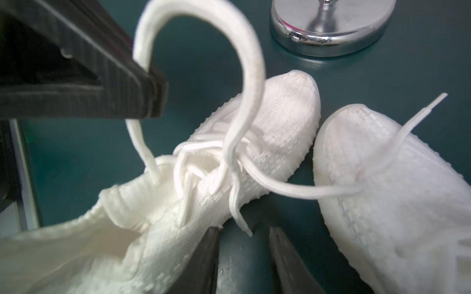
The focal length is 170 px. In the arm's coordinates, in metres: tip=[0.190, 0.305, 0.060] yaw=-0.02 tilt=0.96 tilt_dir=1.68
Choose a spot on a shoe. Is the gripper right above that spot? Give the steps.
Shoe: pixel (399, 227)
Where the gripper would land: (250, 237)
Offset right in the picture: about 0.088 m
Offset up in the picture: about 0.006 m
Picture right, in the arm's axes = (cos(yaw), sin(yaw)) = (cos(-0.02), sin(-0.02)) = (1.000, -0.020)
Picture up, in the arm's axes = (-sin(yaw), cos(yaw)) = (0.020, 1.000)
Move = offset right * picture right + offset up * picture up = 0.088 * (1.000, -0.020) + 0.006 * (0.020, 1.000) = (0.088, 0.004) m
New position = tip + move = (0.190, 0.305) + (0.088, 0.004) = (0.278, 0.309) m
Distance to move = sqrt(0.088^2 + 0.004^2) = 0.088 m
Lined up (within 0.02 m)? 0.088 >= 0.02, so no
